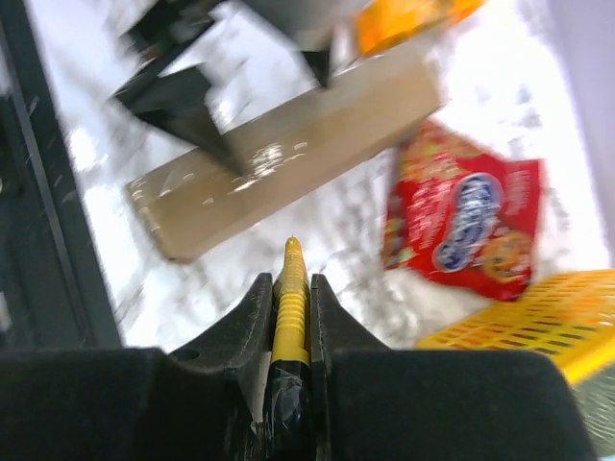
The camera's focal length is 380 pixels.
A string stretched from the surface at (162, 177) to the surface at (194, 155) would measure 3 cm.
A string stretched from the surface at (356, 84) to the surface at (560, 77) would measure 48 cm.
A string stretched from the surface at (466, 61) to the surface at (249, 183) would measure 46 cm.
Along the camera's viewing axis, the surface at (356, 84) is 30 cm out.
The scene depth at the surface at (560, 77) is 59 cm.
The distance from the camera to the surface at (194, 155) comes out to 27 cm.
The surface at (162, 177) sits 26 cm from the camera.
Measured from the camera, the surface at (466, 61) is 56 cm away.
